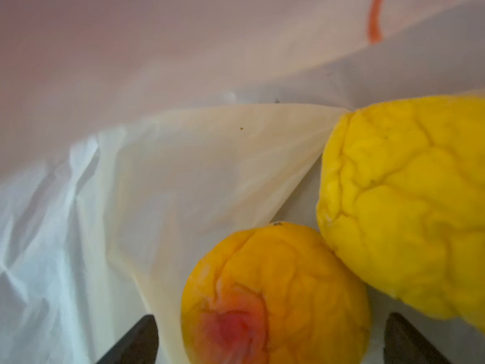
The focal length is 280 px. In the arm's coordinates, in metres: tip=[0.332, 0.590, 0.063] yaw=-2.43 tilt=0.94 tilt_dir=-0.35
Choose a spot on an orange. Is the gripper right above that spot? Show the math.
Orange: pixel (287, 276)
Going straight down, the gripper lands at: (268, 334)
Error right in the image ≈ 0.016 m
Error up in the image ≈ 0.018 m
Image right, in the arm's axes = (cos(yaw), sin(yaw)) = (cos(-2.43), sin(-2.43)) = (-0.757, -0.653)
Image up, in the arm's axes = (-sin(yaw), cos(yaw)) = (0.653, -0.757)
Move = error right · image right + error up · image up = 0.016 · (-0.757, -0.653) + 0.018 · (0.653, -0.757) = (0.000, -0.024) m
Goal = tip + move = (0.332, 0.590) + (0.000, -0.024) = (0.332, 0.566) m
Length of the move = √(0.000² + (-0.024)²) = 0.024 m
Lined up (within 0.02 m)? 0.024 ≥ 0.02, so no
